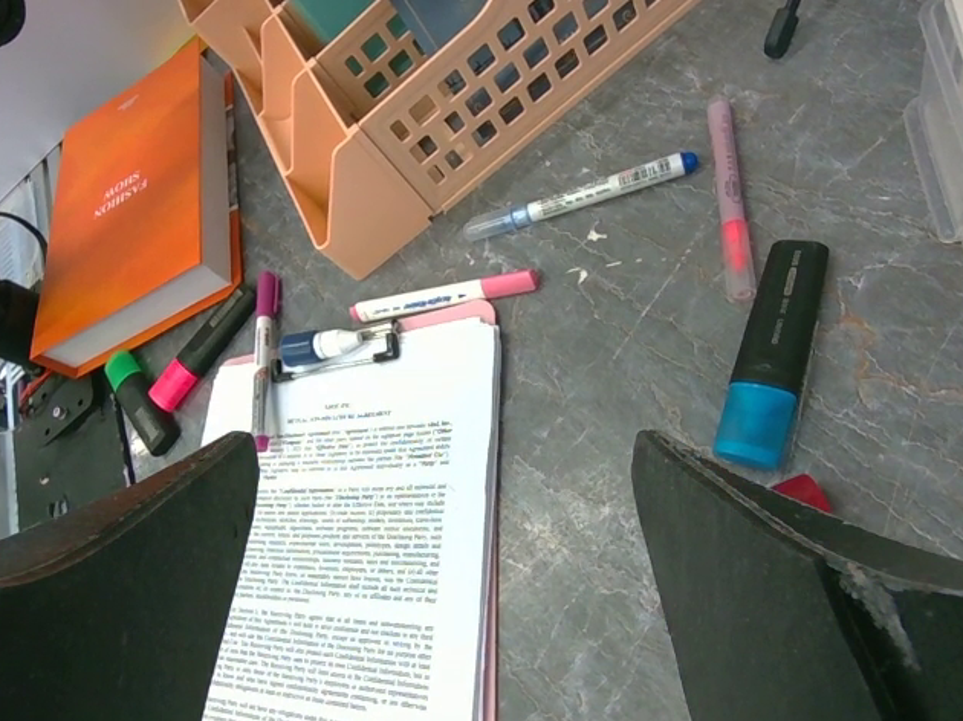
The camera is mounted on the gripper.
### Tell the distance of the fingers tips to the clipboard near x=474, y=309.
235 mm

### I'm aiming for the book near x=145, y=258: left or right from here?
Left

### How much more must the gripper move forward for its fingers to be level with the book near x=145, y=258?
290 mm

